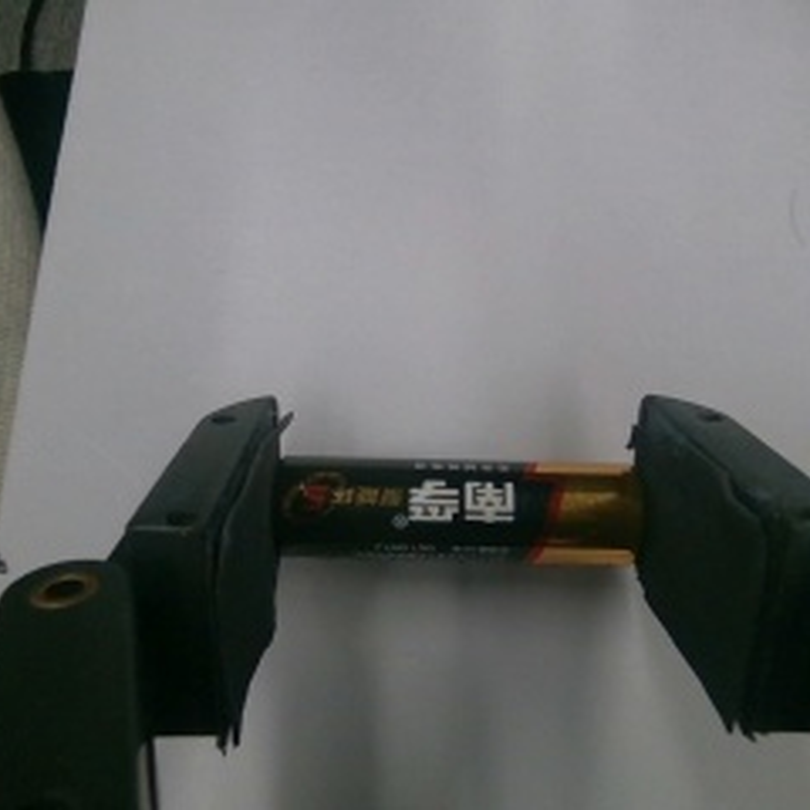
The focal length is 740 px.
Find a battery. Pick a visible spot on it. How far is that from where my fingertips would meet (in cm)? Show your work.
Where the fingertips would meet: at (451, 448), depth ~ 11.2 cm
Battery: at (362, 507), depth ~ 10.1 cm
Forward = object depth - fingertip depth = 10.1 - 11.2 = -1.1 cm
Right of the fingertips ~ -1.3 cm
Down from the fingertips ~ 0.8 cm
Distance = sqrt(forward**2 + right**2 + down**2) = sqrt((-1.1)**2 + (-1.3)**2 + 0.8**2) = 1.9 cm
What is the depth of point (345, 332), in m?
0.124
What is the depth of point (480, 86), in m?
0.136
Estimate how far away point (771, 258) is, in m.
0.127
